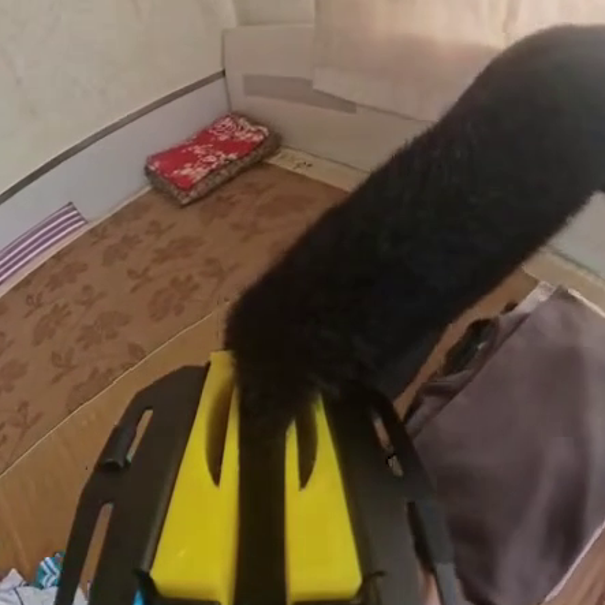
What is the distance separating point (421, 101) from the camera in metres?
1.169

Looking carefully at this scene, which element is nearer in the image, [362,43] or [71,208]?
[362,43]

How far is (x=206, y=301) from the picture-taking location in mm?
1183

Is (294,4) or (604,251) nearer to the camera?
(604,251)

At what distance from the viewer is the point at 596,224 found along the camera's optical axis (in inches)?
39.78

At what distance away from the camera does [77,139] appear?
56.51 inches

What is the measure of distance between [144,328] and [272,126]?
1159 mm

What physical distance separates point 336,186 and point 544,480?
1.295 m

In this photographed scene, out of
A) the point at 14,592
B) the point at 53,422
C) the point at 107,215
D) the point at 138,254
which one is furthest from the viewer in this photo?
the point at 107,215

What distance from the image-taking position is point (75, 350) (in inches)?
44.16

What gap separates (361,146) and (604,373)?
124.0 cm

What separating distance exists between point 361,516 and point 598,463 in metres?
0.518

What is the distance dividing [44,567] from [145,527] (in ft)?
3.229

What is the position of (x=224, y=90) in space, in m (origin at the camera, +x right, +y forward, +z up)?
(-0.377, 1.822, 1.098)

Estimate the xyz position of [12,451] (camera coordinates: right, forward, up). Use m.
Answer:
(-0.859, 0.885, -0.424)

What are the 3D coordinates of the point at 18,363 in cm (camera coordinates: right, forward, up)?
(-99.7, 111.7, -19.3)

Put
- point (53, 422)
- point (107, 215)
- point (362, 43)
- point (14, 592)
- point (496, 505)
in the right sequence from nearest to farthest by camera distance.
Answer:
point (496, 505) < point (14, 592) < point (53, 422) < point (362, 43) < point (107, 215)

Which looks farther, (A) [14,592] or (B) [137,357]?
(B) [137,357]

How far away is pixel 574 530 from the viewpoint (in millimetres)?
352

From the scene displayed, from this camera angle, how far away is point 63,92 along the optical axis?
4.245 feet

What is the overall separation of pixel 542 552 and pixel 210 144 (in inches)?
72.34

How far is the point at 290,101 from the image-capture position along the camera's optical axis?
62.74 inches

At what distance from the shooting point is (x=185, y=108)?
172.7 centimetres
